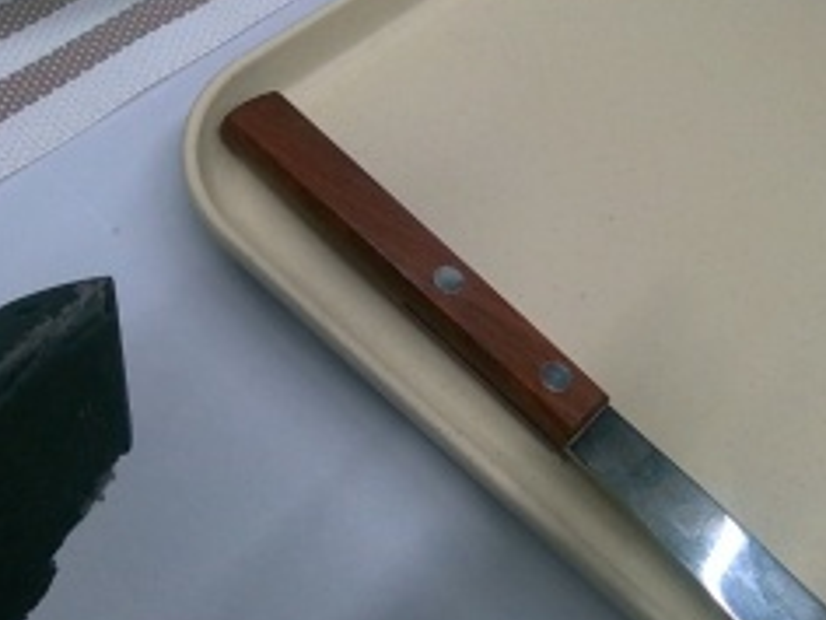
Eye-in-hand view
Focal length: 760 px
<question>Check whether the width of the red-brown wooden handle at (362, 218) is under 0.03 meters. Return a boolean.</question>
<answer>True</answer>
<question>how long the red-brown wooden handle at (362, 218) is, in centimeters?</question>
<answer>9.8 centimeters</answer>
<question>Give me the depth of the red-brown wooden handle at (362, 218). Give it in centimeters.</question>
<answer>15.4 centimeters</answer>
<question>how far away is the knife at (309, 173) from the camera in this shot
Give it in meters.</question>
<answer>0.159 meters</answer>
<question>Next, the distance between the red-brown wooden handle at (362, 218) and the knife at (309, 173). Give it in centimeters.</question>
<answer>1.6 centimeters</answer>
